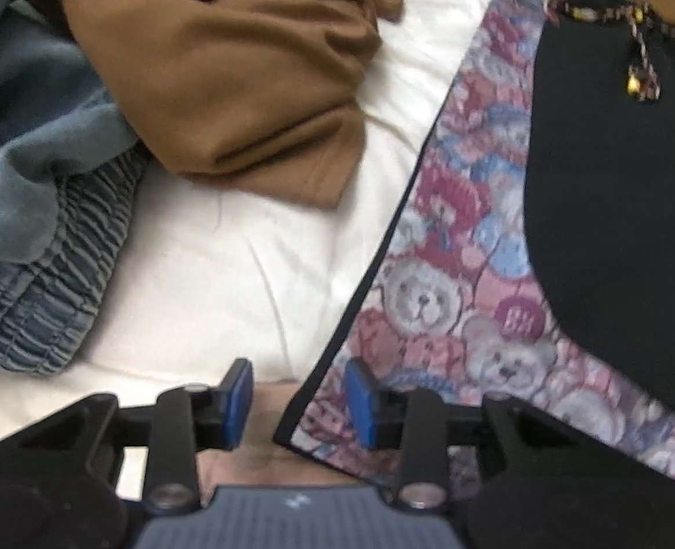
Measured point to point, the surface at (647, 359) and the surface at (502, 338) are 0.087 metres apart.
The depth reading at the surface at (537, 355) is 0.183 metres.
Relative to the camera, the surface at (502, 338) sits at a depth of 0.187 metres.
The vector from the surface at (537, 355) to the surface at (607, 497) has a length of 0.139 metres.
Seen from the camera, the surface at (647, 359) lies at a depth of 0.174 metres.
